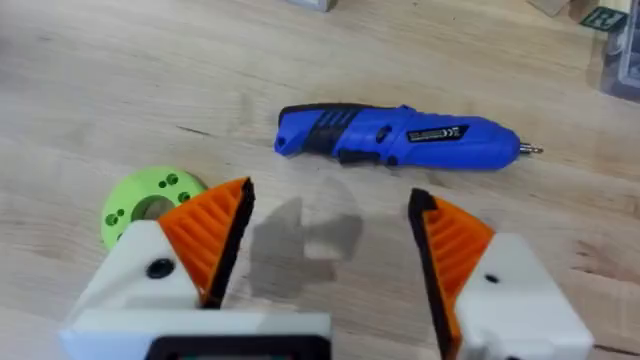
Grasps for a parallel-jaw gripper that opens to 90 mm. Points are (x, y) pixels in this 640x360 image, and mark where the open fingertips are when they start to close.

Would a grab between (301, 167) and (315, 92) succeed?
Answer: No

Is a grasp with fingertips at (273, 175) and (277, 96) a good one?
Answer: No

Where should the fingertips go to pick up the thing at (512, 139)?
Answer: [[390, 180], [392, 100]]

